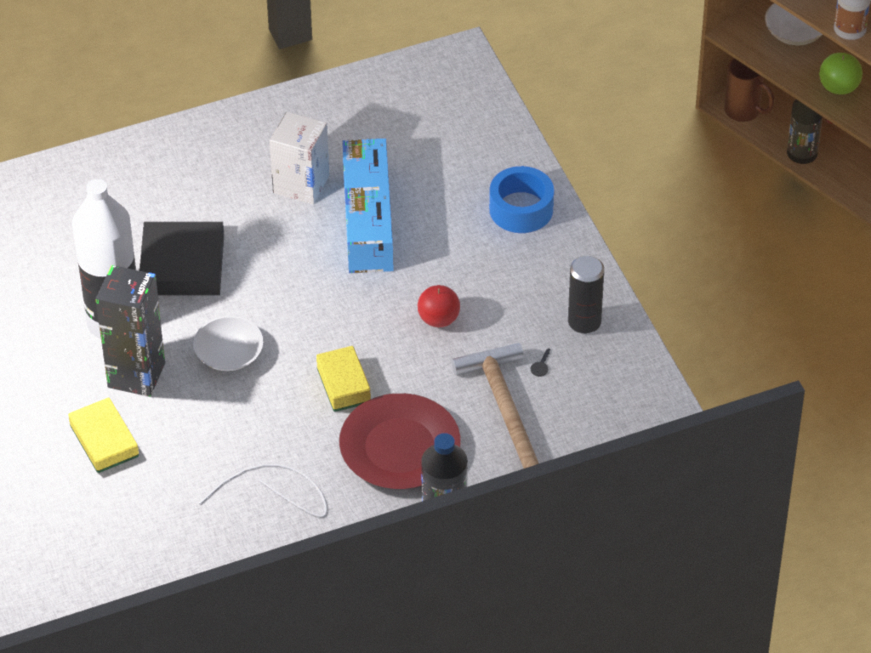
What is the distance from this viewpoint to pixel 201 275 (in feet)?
16.098

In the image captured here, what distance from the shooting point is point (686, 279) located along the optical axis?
5796 mm

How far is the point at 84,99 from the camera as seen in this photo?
610.8 cm

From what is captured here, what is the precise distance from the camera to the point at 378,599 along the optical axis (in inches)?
170.09

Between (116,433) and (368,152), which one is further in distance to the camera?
(368,152)

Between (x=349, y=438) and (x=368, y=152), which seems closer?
(x=349, y=438)

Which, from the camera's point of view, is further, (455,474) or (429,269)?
(429,269)

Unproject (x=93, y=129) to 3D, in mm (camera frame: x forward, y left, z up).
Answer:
(6054, 671, 386)

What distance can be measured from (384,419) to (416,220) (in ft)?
1.376

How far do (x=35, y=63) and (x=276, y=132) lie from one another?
1328 millimetres

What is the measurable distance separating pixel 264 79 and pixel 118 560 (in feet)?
5.803

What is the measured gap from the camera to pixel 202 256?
4.932 metres

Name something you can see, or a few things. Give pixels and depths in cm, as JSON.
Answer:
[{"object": "bowl", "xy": [228, 343], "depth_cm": 485.4}]

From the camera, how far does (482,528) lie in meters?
4.289

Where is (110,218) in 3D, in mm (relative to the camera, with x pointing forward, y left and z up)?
(4676, 492, 163)

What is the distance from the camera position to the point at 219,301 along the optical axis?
4.915 metres

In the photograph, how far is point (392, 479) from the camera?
4669 mm

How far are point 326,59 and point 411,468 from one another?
5.491ft
